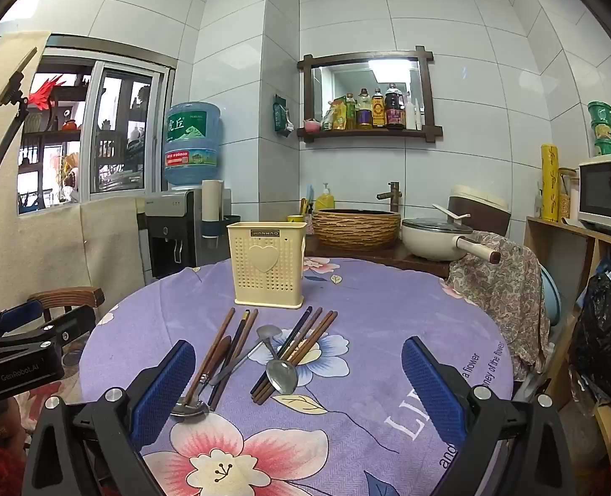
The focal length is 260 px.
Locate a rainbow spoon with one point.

No rainbow spoon in this image.

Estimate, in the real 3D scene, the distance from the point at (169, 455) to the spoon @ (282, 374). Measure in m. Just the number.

0.159

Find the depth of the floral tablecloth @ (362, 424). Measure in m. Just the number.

0.196

